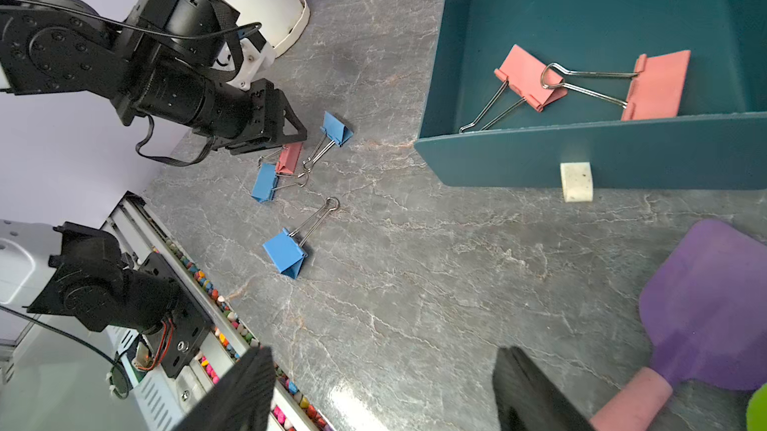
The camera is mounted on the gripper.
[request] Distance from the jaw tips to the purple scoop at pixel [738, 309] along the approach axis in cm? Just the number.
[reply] 8.9
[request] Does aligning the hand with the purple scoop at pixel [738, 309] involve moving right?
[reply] Yep.
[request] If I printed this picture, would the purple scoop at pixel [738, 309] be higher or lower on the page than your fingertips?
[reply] Higher.
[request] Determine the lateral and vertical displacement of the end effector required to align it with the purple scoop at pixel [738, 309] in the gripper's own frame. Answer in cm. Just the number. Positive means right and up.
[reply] (21.8, -7.1)
